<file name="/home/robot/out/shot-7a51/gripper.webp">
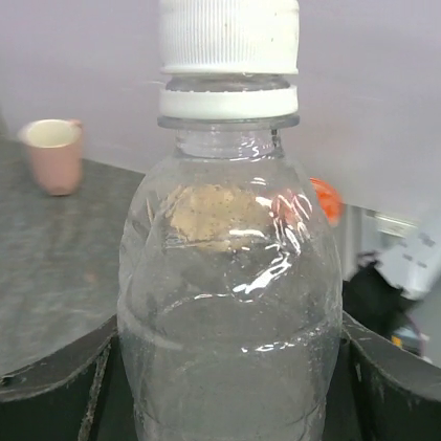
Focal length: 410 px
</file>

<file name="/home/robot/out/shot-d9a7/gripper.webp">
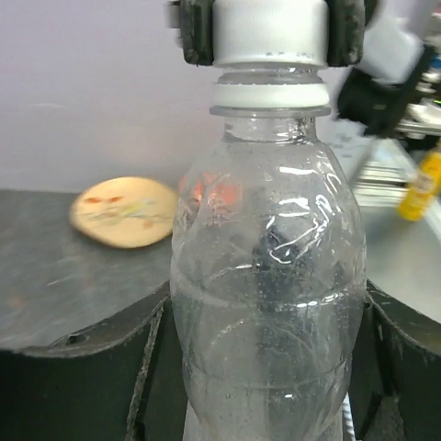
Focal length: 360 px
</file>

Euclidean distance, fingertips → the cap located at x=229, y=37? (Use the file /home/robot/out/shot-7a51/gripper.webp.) That's about 9.4 centimeters.
